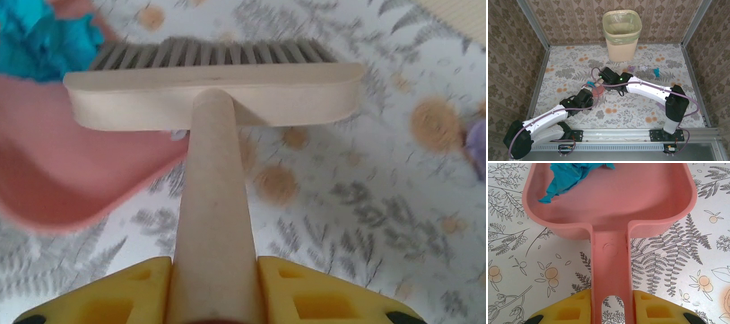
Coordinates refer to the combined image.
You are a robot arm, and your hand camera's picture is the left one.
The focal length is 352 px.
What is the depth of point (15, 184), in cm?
20.6
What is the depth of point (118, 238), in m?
0.231
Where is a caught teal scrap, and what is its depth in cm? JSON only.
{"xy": [32, 37], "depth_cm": 20.1}
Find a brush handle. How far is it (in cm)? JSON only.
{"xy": [212, 195], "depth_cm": 10.5}
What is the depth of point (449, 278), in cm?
25.7
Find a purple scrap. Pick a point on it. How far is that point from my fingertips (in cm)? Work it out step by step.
Where the fingertips would meet: pixel (214, 274), depth ≈ 9.3 cm
Purple scrap: pixel (480, 150), depth ≈ 26.7 cm
Ahead = object depth - fingertip depth = 26.7 - 9.3 = 17.4 cm
Right of the fingertips ≈ 20.8 cm
Down from the fingertips ≈ -2.8 cm
Distance = sqrt(ahead^2 + right^2 + down^2) = sqrt(17.4^2 + 20.8^2 + (-2.8)^2) = 27.3 cm
